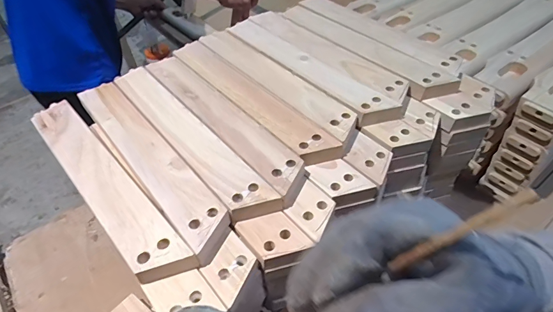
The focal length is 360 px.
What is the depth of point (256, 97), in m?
0.435
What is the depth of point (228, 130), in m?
0.411
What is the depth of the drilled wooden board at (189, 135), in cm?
40.2
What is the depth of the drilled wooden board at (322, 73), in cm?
47.8
